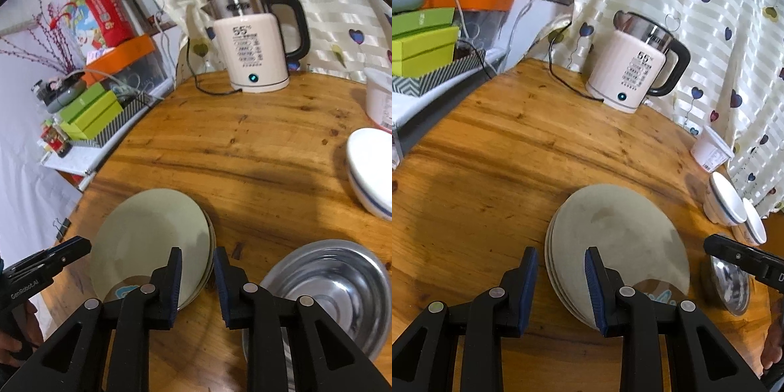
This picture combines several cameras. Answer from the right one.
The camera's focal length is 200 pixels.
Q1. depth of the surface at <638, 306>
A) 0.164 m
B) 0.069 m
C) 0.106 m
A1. B

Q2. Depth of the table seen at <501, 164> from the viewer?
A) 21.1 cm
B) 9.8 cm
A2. A

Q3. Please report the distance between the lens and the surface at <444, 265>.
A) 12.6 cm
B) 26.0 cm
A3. A

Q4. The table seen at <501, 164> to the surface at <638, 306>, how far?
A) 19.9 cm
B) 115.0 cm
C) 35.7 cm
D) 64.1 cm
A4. A

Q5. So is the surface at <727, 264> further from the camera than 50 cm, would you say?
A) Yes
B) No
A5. B

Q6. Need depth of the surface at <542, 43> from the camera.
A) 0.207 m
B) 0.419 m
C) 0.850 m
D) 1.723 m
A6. B

